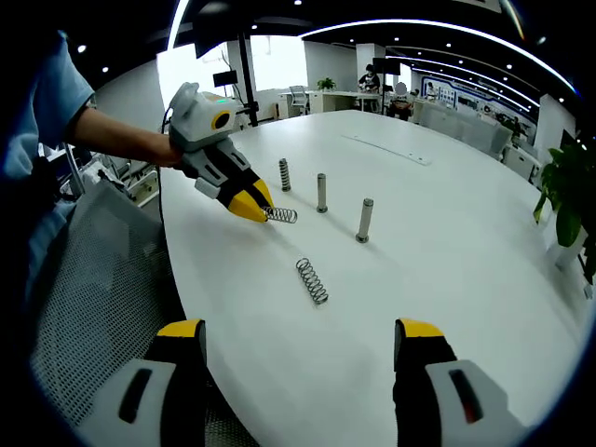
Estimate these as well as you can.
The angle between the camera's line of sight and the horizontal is 40°.
